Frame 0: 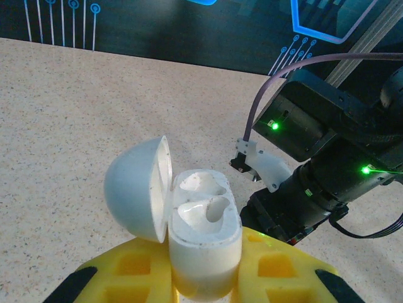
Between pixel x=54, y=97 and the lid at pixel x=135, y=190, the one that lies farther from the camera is pixel x=54, y=97.
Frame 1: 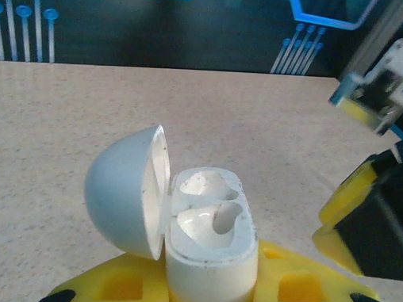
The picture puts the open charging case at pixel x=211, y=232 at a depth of 7.0 centimeters.
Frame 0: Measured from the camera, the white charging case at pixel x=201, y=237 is 6.0 centimeters away.
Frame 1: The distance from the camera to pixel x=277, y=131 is 59.5 centimeters.
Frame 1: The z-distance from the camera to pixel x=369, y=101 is 18.1 centimeters.
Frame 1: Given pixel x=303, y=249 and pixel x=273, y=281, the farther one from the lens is pixel x=303, y=249.
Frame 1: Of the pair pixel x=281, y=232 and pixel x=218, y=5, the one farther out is pixel x=218, y=5.
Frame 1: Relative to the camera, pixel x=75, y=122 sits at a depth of 45.3 centimeters.
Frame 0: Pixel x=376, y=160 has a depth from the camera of 19.9 centimeters.
